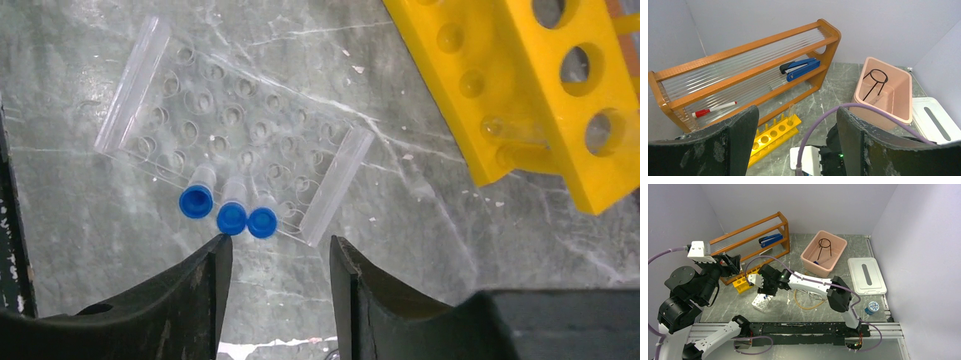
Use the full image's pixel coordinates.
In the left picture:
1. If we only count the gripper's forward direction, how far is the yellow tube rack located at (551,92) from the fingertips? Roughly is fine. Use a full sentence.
Along the tool axis, the yellow tube rack located at (551,92) sits beyond the tool tip by 5 centimetres.
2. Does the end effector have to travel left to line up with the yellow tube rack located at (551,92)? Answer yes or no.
No
